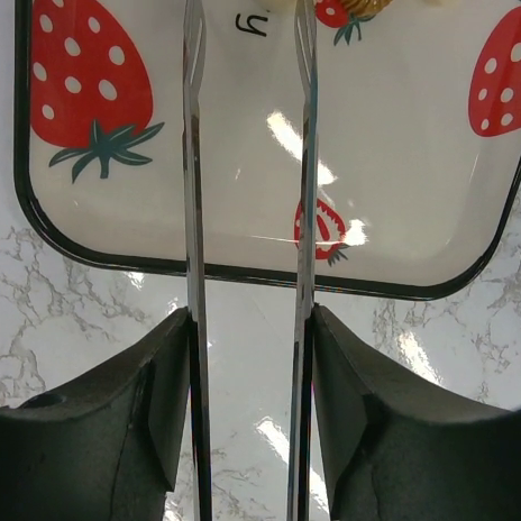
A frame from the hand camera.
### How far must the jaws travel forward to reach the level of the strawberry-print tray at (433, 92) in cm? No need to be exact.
14 centimetres

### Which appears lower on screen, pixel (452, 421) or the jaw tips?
pixel (452, 421)

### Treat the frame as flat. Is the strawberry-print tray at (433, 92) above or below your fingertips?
above

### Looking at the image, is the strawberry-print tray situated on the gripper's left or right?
right

